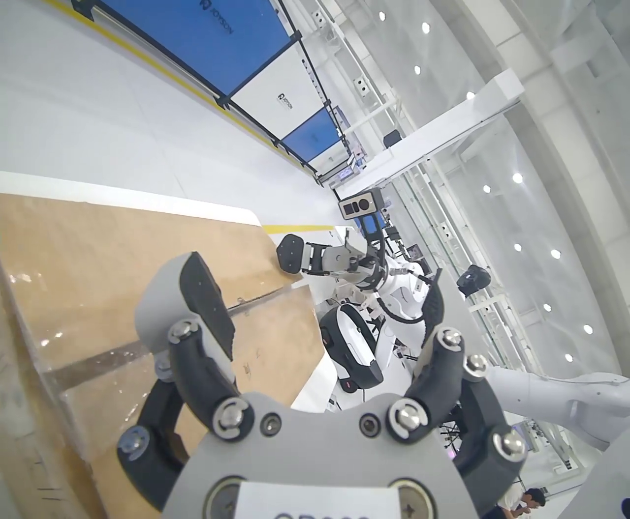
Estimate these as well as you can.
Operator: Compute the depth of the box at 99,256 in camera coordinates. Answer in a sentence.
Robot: In this image, the depth of the box at 99,256 is roughly 15.7 centimeters.
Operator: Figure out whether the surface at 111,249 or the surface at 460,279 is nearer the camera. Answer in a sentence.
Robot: In the depth comparison of the surface at 460,279 and the surface at 111,249, the closer one is the surface at 111,249.
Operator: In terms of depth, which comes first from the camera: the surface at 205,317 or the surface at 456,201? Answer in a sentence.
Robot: Of the surface at 205,317 and the surface at 456,201, the lower depth value goes to the surface at 205,317.
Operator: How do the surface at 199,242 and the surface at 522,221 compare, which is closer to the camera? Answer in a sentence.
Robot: Between the surface at 199,242 and the surface at 522,221, the one closer to the camera is the surface at 199,242.
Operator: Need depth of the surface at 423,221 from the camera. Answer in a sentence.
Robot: Relative to the camera, the surface at 423,221 sits at a depth of 804.6 centimeters.
